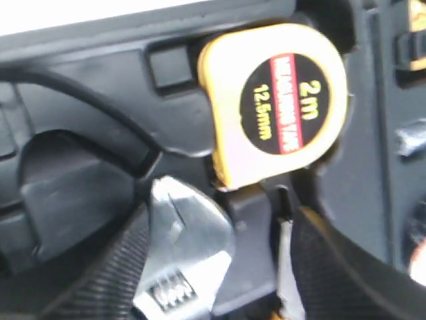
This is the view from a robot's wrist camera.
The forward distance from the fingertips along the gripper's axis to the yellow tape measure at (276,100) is 3.3 cm.
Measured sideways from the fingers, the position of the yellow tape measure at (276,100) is 2.5 cm right.
